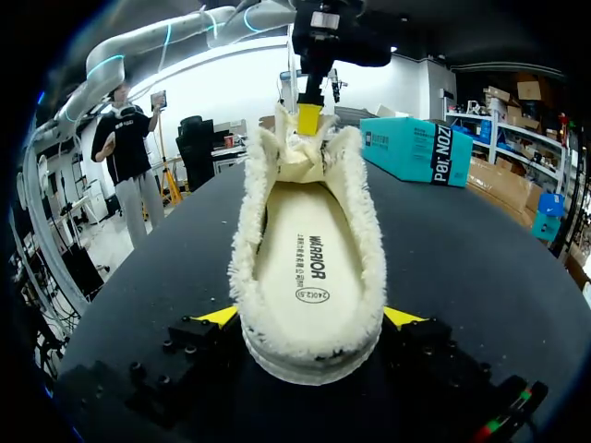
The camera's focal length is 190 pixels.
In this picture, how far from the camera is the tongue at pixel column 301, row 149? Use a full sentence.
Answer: The tongue at pixel column 301, row 149 is at a depth of 16 cm.
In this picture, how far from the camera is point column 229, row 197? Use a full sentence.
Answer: Point column 229, row 197 is at a depth of 31 cm.
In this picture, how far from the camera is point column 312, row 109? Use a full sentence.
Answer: Point column 312, row 109 is at a depth of 15 cm.
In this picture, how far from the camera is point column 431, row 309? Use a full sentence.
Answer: Point column 431, row 309 is at a depth of 11 cm.
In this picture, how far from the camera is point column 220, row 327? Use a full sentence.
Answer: Point column 220, row 327 is at a depth of 7 cm.
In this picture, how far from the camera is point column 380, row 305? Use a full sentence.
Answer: Point column 380, row 305 is at a depth of 6 cm.
